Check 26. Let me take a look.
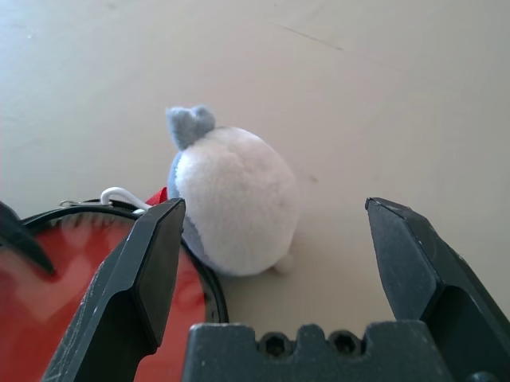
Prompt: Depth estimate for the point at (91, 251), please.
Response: Approx. 7.9 inches

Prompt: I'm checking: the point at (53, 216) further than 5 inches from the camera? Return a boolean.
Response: True

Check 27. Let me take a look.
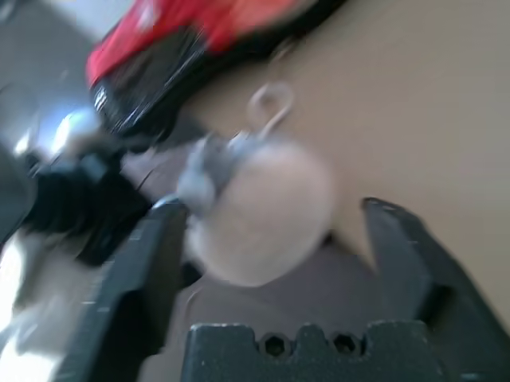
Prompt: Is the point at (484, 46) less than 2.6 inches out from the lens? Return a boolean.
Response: False

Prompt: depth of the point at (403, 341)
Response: Approx. 2.3 inches

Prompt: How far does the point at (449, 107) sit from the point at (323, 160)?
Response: Approx. 2.9 inches

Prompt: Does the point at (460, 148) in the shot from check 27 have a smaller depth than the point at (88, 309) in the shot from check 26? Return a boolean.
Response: False

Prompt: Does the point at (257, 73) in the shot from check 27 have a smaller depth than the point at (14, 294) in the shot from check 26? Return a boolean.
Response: False

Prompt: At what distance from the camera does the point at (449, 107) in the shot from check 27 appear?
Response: Approx. 6.6 inches

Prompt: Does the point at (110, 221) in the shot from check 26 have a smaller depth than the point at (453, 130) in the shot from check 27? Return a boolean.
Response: False

